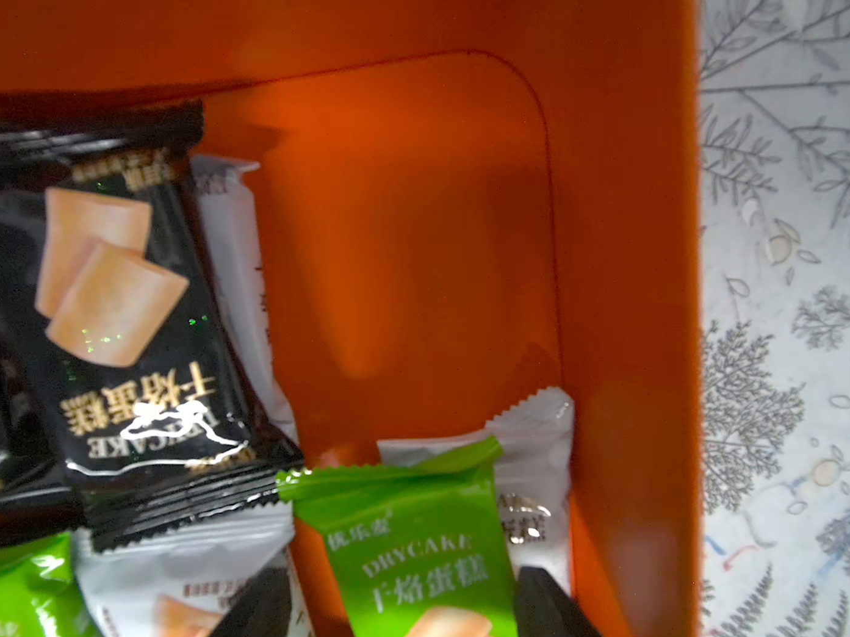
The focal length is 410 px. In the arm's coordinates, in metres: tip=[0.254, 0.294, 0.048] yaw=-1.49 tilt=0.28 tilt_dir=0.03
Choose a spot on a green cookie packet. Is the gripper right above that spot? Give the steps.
Green cookie packet: at (425, 624)
Spot straight below the gripper: (404, 577)
Error right in the picture ~ 0.005 m
Error up in the picture ~ -0.012 m
Picture right, in the arm's axes = (cos(yaw), sin(yaw)) = (cos(-1.49), sin(-1.49)) = (0.081, -0.997)
Picture up, in the arm's axes = (-sin(yaw), cos(yaw)) = (0.997, 0.081)
Move = error right * picture right + error up * picture up = 0.005 * (0.081, -0.997) + (-0.012) * (0.997, 0.081) = (-0.012, -0.006) m
Goal = tip + move = (0.254, 0.294) + (-0.012, -0.006) = (0.242, 0.288) m
Length of the move = sqrt((-0.012)**2 + (-0.006)**2) = 0.013 m
Lined up (within 0.02 m)? 0.013 < 0.02, so yes
